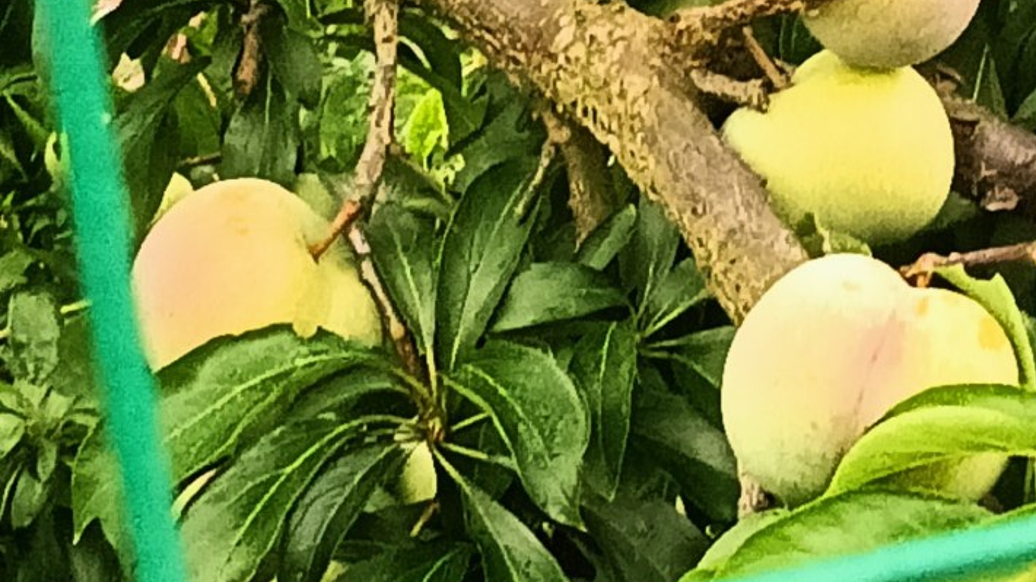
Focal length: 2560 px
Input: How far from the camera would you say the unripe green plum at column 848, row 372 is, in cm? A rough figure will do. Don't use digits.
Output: Forty-seven centimetres.
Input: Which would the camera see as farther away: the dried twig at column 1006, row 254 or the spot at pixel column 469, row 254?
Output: The spot at pixel column 469, row 254.
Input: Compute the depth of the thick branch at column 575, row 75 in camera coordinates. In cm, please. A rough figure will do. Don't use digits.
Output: Fifty-seven centimetres.
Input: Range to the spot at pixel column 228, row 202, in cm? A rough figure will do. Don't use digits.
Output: Fifty-nine centimetres.
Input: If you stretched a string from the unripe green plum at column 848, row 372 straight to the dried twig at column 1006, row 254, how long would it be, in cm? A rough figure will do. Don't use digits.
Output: Five centimetres.
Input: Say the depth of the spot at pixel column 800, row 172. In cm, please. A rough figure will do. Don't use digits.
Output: Fifty-five centimetres.
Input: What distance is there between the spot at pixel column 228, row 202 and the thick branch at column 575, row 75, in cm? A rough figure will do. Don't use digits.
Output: Nine centimetres.
